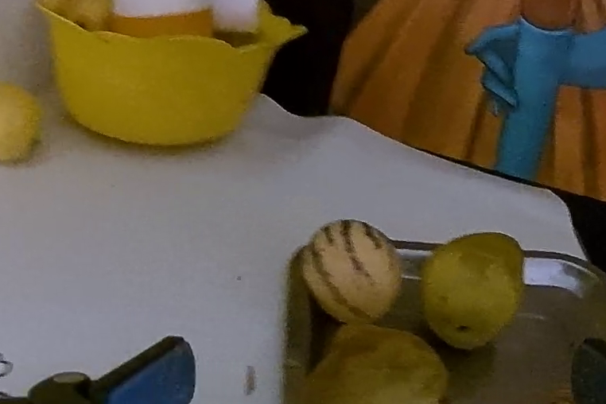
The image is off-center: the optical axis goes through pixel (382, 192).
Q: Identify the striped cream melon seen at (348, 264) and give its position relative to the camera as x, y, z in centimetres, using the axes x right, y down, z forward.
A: (-1.7, 3.1, 29.2)
